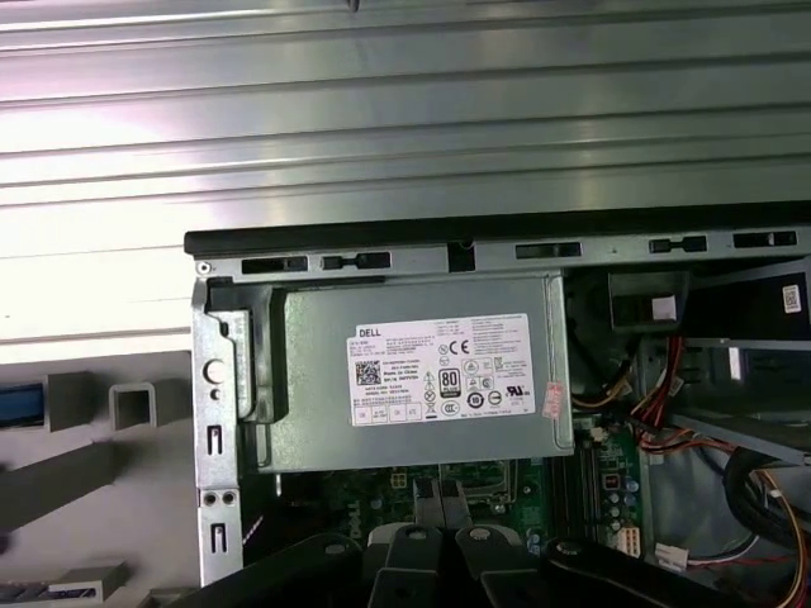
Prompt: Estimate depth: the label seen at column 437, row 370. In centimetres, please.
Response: about 21 cm

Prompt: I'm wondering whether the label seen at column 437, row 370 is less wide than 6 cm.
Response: yep

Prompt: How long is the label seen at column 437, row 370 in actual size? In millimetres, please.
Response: about 78 mm

